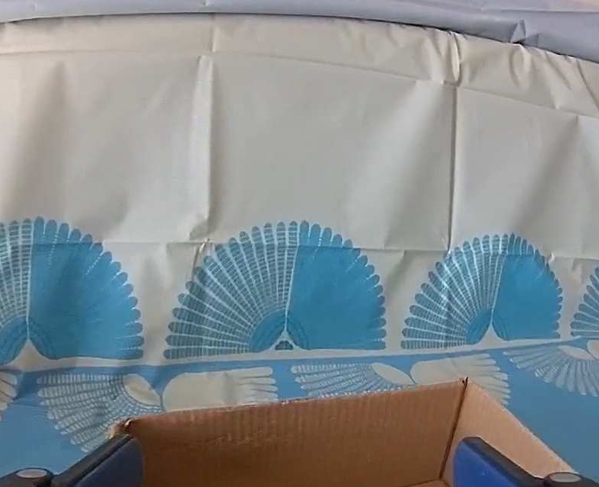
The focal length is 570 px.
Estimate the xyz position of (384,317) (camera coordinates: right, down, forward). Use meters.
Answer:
(0.108, 0.092, 0.707)

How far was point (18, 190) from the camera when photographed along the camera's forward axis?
55.9 cm

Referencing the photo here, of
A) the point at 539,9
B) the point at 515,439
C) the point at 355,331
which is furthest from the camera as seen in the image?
the point at 539,9

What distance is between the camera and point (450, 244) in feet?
2.386

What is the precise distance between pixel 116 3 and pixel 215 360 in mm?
429

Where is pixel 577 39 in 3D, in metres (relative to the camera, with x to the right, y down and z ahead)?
(0.447, -0.344, 0.803)

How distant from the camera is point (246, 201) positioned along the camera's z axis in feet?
2.096

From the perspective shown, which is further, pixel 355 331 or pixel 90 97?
pixel 355 331

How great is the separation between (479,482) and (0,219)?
0.572m

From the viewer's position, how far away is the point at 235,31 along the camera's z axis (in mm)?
630

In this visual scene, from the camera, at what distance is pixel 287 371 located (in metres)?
0.656

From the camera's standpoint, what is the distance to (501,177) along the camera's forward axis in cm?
74.3

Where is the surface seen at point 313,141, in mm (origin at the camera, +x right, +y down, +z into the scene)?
(16, -120, 660)

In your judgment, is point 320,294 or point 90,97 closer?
point 90,97

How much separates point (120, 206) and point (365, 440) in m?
0.365

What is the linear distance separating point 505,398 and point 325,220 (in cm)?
30.6

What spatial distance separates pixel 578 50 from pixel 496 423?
2.239 ft

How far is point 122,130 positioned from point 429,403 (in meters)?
0.424

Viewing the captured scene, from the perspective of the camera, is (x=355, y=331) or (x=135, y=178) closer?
(x=135, y=178)

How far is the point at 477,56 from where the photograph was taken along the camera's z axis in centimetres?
72.7

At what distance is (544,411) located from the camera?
1.999 ft

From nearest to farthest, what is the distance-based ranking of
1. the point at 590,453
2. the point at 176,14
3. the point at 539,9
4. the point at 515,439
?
the point at 515,439 → the point at 590,453 → the point at 176,14 → the point at 539,9

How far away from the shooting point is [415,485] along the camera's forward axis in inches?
17.58
